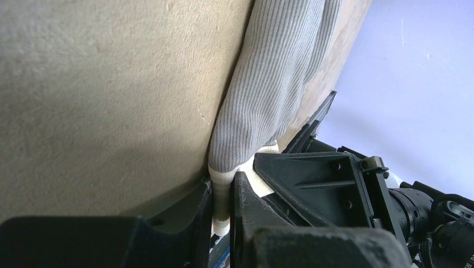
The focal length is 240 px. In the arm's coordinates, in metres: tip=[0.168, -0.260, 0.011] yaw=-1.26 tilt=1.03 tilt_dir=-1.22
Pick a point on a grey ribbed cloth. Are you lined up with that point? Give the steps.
Grey ribbed cloth: at (290, 28)
Where the gripper would land if it went straight down: (214, 169)
Offset right in the picture: about 0.038 m
Offset up in the picture: about 0.080 m
Picture right, in the arm's axes = (cos(yaw), sin(yaw)) = (cos(-1.26), sin(-1.26)) = (0.306, -0.952)
Picture up, in the arm's axes = (-sin(yaw), cos(yaw)) = (0.952, 0.306)
Move = offset right * picture right + offset up * picture up = 0.038 * (0.306, -0.952) + 0.080 * (0.952, 0.306) = (0.088, -0.012) m
Goal = tip + move = (0.168, -0.260) + (0.088, -0.012) = (0.256, -0.272) m
Length of the move = sqrt(0.088^2 + (-0.012)^2) = 0.089 m
Lined up (within 0.02 m)? 0.089 >= 0.02, so no
